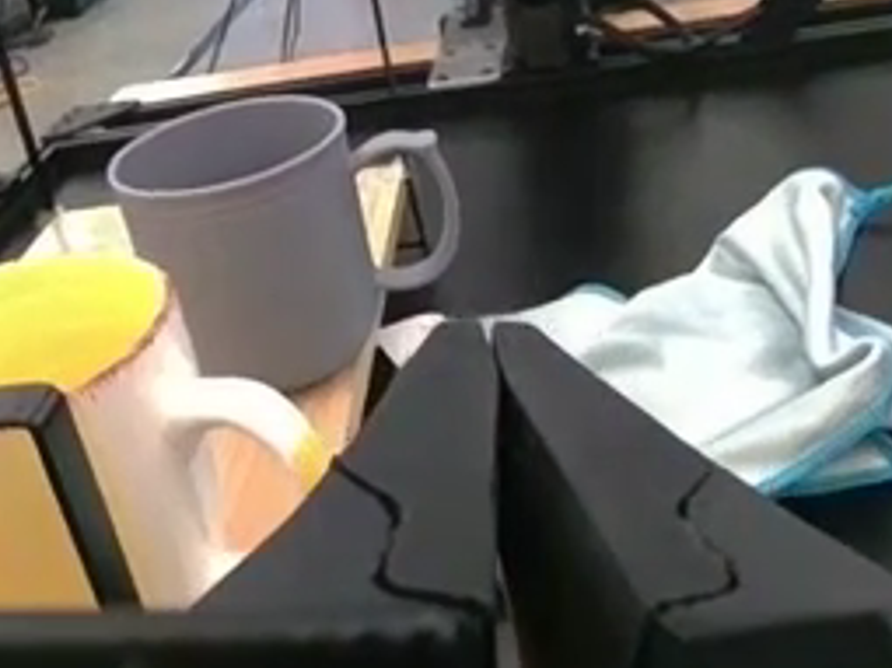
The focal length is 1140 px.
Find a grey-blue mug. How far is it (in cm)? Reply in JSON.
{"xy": [288, 257], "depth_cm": 39.3}
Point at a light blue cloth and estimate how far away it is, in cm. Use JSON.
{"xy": [771, 372], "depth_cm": 42.2}
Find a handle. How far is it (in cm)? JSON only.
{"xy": [225, 400], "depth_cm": 26.8}
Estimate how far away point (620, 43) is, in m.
0.779
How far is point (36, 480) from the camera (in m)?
0.248
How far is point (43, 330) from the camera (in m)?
0.308
